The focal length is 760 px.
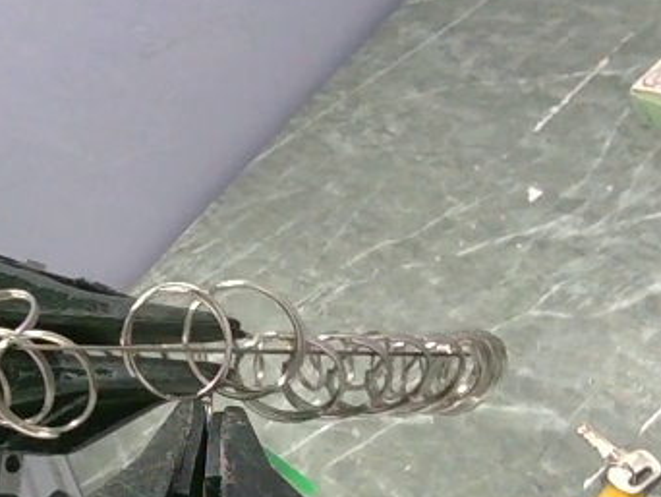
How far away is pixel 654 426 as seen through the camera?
1.425 ft

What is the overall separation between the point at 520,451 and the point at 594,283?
0.123 meters

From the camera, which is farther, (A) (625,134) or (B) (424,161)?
(B) (424,161)

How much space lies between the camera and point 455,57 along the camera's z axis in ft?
2.432

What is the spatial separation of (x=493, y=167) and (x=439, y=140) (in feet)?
0.236

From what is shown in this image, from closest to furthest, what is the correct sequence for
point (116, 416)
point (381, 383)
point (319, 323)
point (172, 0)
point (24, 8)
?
point (381, 383) < point (116, 416) < point (319, 323) < point (24, 8) < point (172, 0)

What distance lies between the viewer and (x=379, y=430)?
52.6 cm

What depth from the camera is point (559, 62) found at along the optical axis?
2.166 feet

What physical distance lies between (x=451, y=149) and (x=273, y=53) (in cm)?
25.6

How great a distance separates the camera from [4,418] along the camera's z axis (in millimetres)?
185

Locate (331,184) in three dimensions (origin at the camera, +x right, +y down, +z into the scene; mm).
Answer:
(-1, -58, 726)

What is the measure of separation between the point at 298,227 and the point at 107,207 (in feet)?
0.701

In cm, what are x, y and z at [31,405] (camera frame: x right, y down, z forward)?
(-7.9, 4.1, 19.1)

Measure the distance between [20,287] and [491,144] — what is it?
1.657ft

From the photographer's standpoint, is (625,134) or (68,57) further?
(68,57)

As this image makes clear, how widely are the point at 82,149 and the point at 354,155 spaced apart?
0.268 metres

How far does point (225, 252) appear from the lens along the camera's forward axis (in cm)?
75.1

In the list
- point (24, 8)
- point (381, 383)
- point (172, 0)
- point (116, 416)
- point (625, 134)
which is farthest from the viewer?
point (172, 0)

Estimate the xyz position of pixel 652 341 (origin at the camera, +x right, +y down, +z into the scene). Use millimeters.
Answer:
(188, 56, 467)

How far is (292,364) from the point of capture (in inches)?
5.69

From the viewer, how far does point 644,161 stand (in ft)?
1.813

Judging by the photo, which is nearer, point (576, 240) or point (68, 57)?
point (576, 240)

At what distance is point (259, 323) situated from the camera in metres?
0.661
